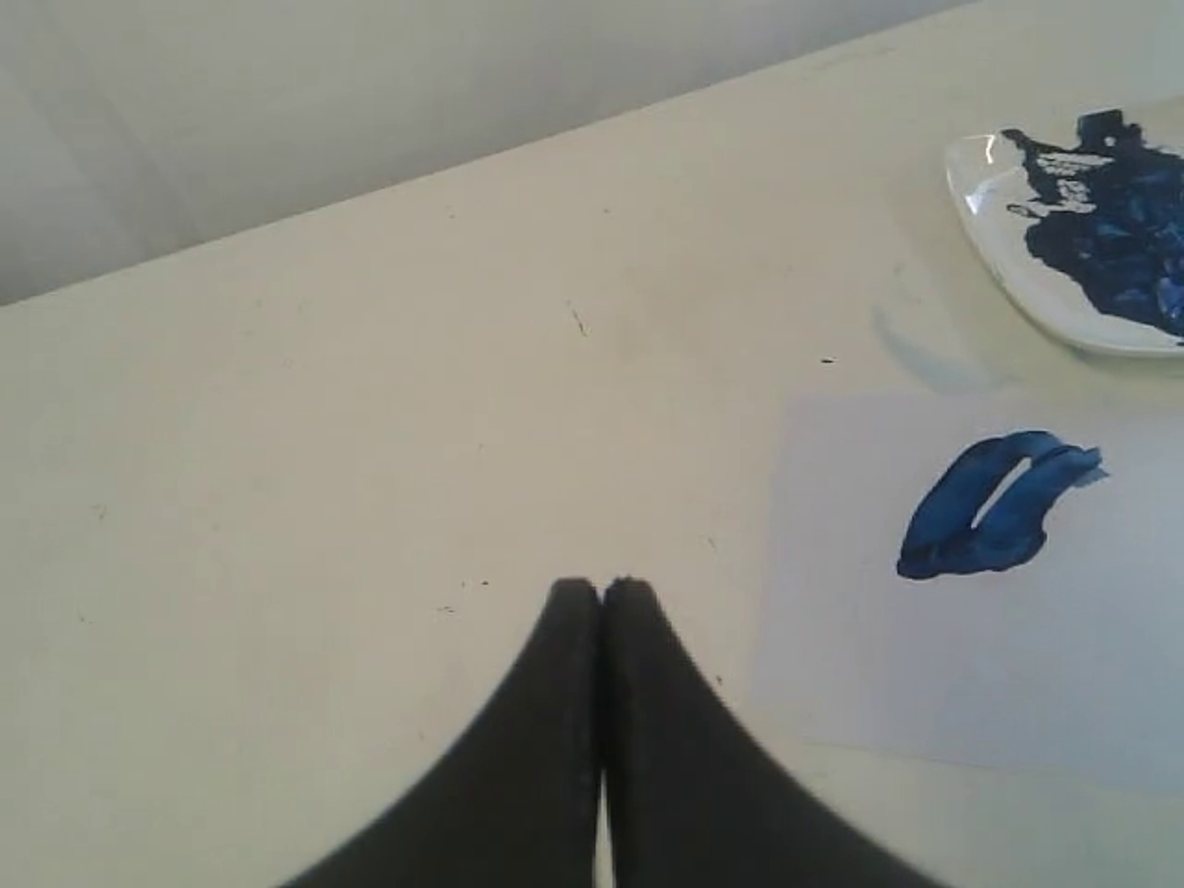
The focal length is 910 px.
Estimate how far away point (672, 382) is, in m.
0.566
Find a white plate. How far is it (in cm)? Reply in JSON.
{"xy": [988, 174], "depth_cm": 61.8}
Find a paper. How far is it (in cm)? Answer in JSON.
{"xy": [1042, 665], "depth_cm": 39.4}
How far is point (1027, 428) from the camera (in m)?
0.485
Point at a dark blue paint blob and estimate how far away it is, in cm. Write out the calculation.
Position in the image: (944, 541)
Endpoints: (949, 469), (1040, 548)
Size in pixels = √((1040 - 949)² + (548 - 469)²) = 121 px
True size ≈ 5.8 cm
Depth = focal length × true size / size in pixels = 910 × 5.8 / 121 = 43.6 cm
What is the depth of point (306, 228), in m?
0.782
